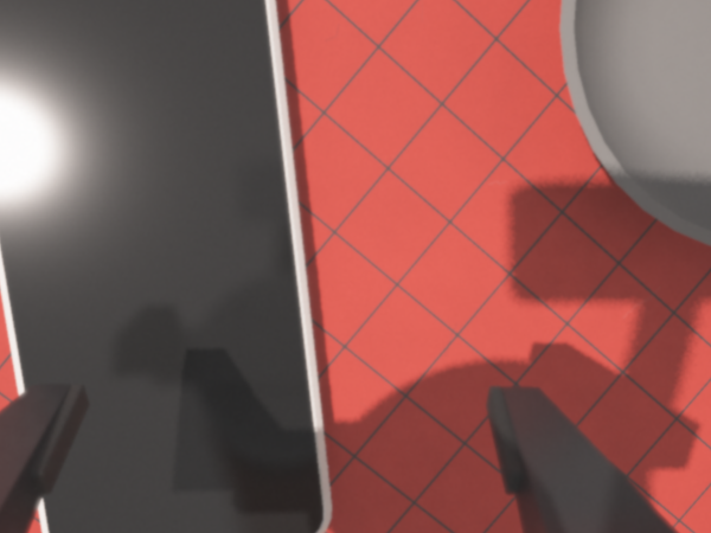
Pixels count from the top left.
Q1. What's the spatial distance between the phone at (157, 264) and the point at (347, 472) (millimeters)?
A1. approx 70 mm

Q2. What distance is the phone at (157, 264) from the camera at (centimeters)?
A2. The camera is 15 cm from the phone at (157, 264).

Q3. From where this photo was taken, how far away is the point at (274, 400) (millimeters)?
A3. 156 mm, roughly.

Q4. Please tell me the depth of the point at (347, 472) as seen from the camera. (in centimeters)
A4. About 17 cm.

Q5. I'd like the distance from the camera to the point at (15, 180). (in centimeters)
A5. Maybe 15 cm.

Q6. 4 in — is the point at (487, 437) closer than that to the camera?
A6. no

